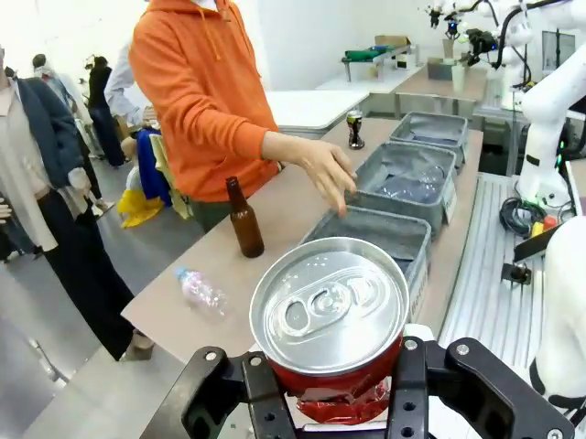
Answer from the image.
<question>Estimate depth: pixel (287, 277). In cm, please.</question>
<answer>10.8 centimetres</answer>
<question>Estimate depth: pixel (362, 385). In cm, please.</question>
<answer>9.2 centimetres</answer>
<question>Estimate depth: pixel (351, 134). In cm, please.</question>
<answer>110.4 centimetres</answer>
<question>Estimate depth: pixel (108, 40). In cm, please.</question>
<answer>261.9 centimetres</answer>
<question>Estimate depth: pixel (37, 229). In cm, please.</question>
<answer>85.3 centimetres</answer>
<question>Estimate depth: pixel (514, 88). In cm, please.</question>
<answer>159.1 centimetres</answer>
